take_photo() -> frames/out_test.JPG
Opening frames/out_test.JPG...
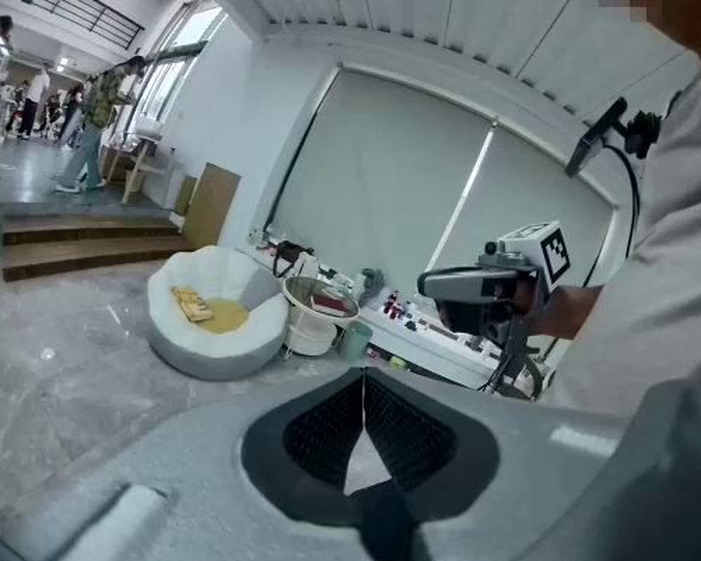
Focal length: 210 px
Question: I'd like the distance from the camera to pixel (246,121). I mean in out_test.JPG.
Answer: 1.84 m

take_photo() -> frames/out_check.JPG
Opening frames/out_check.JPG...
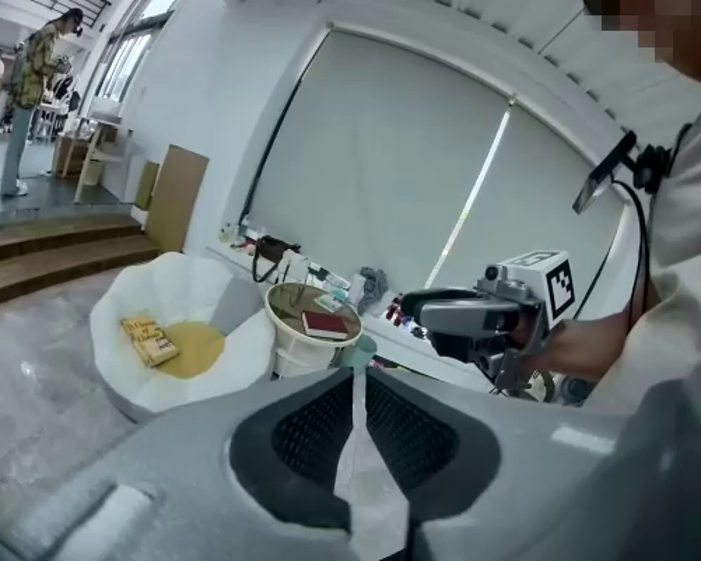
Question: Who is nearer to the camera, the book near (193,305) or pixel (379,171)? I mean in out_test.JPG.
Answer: The book near (193,305)

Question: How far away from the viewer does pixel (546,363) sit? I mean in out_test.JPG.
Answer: 1.49 m

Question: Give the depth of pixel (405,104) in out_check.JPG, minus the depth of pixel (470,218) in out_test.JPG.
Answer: -0.36 m

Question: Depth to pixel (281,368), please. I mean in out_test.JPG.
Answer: 1.35 m

